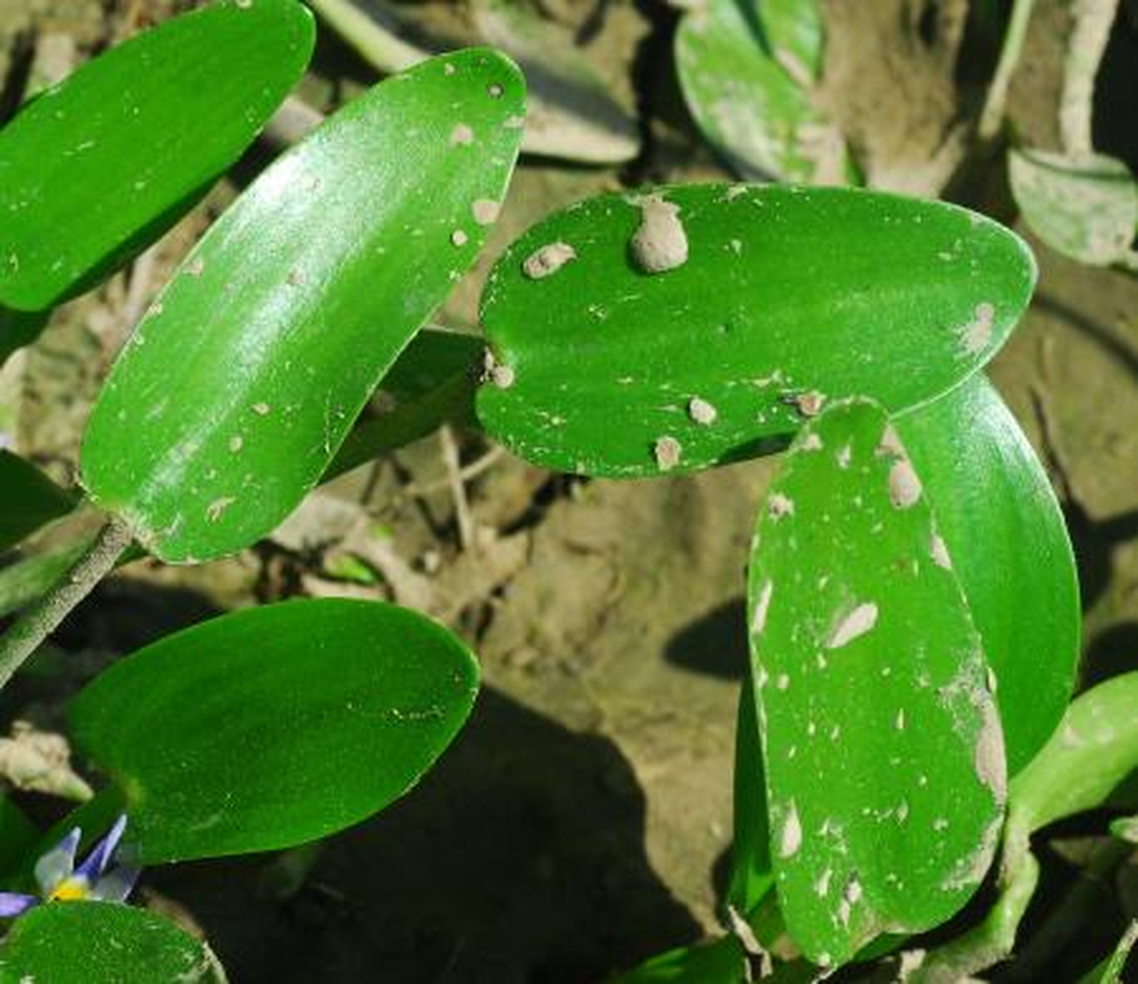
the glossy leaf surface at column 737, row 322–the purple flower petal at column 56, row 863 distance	7.0 centimeters.
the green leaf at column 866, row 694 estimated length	3.9 centimeters.
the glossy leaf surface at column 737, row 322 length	4.4 centimeters.
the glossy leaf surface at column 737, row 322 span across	2.1 centimeters.
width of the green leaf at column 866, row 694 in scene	1.7 centimeters.
